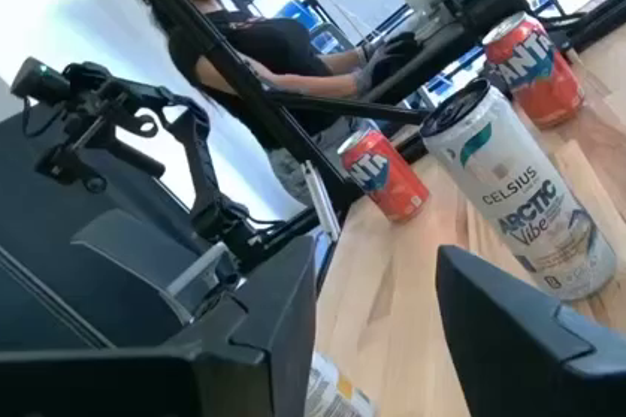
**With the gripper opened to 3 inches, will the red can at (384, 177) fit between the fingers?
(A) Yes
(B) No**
A

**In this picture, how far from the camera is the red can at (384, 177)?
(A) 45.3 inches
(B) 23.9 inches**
B

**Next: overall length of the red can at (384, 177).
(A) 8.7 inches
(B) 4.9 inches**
B

